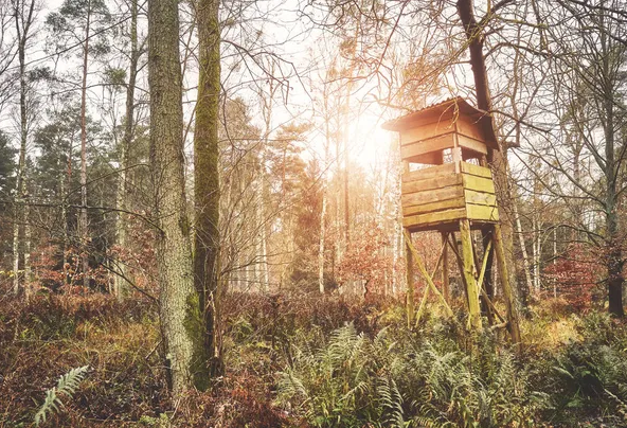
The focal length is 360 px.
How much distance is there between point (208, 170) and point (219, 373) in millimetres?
2474

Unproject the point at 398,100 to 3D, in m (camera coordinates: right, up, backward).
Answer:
(1.06, 1.42, -4.54)

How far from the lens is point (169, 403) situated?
152 inches

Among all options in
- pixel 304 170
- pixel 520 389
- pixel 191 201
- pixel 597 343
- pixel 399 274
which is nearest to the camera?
pixel 520 389

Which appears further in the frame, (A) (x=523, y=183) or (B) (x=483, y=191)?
(A) (x=523, y=183)

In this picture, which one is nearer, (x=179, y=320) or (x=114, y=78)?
(x=179, y=320)

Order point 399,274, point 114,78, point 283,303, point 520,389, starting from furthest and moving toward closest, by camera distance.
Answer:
1. point 399,274
2. point 114,78
3. point 283,303
4. point 520,389

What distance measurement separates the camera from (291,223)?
940 inches

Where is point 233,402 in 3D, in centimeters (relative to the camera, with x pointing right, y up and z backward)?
(-78, -184, -356)

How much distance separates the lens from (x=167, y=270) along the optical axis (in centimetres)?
393

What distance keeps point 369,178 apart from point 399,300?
1274cm

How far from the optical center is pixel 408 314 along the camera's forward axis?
6.88m

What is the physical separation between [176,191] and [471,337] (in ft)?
13.7

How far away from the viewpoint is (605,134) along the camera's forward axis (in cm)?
942

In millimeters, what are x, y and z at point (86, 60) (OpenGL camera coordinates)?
(-9096, 6128, -14530)

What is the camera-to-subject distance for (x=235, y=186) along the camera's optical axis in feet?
15.2

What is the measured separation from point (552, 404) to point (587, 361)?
85 cm

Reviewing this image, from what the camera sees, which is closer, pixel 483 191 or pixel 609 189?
pixel 483 191

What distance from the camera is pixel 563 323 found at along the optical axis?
943 centimetres

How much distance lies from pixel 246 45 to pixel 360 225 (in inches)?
423

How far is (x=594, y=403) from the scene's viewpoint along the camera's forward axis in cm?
458

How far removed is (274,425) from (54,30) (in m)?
16.2

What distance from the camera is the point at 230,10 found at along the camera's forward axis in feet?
14.0
